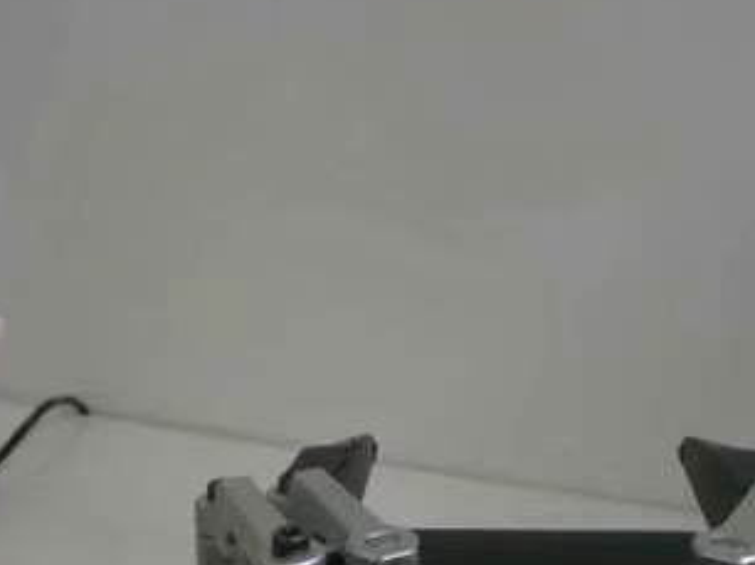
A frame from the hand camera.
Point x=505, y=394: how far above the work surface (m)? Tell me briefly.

Its height is 0.068 m.

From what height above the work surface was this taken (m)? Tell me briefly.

The camera is at 0.294 m.

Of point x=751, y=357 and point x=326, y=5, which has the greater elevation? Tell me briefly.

Point x=326, y=5 is higher.

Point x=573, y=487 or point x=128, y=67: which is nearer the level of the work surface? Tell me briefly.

It's point x=573, y=487.

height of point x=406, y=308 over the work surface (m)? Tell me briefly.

Its height is 0.124 m.

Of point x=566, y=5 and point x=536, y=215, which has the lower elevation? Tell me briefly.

Point x=536, y=215 is lower.

